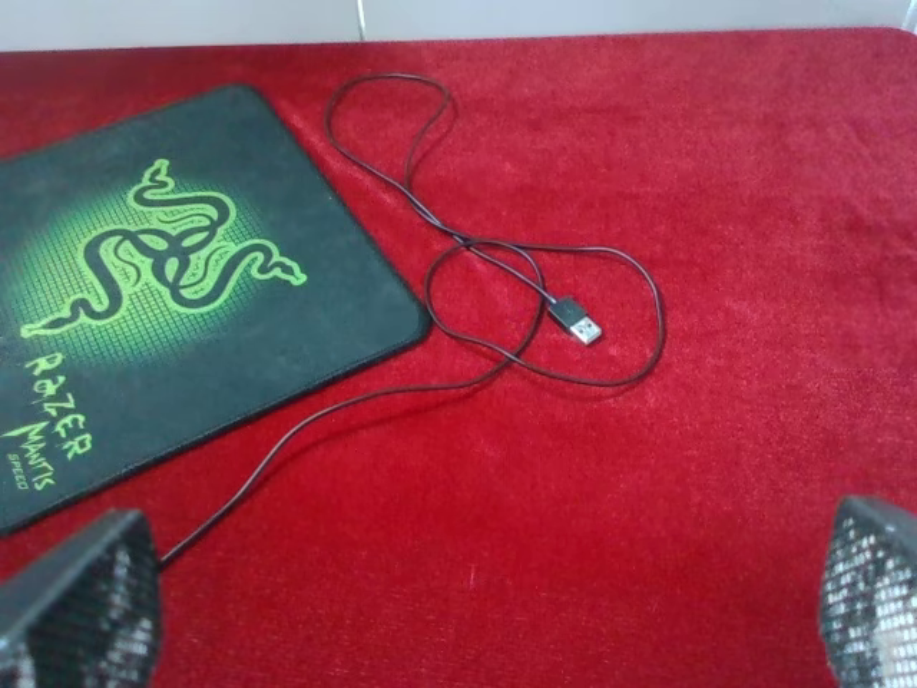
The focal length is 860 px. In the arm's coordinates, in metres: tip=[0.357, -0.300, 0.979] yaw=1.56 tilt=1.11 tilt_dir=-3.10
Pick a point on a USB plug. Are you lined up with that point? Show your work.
USB plug: at (576, 320)
Where the gripper would land if lowered straight down: below the picture
Offset right in the picture ~ 0.035 m
Offset up in the picture ~ 0.257 m
Picture right, in the arm's axes = (cos(yaw), sin(yaw)) = (cos(1.56), sin(1.56)) = (0.011, 1.000)
Picture up, in the arm's axes = (-sin(yaw), cos(yaw)) = (-1.000, 0.011)
Move = offset right * picture right + offset up * picture up = 0.035 * (0.011, 1.000) + 0.257 * (-1.000, 0.011) = (-0.257, 0.038) m
Target = tip + move = (0.357, -0.300) + (-0.257, 0.038) = (0.100, -0.262) m
Distance to move = sqrt((-0.257)**2 + 0.038**2) = 0.260 m
Lined up (within 0.02 m)? 0.260 >= 0.02, so no
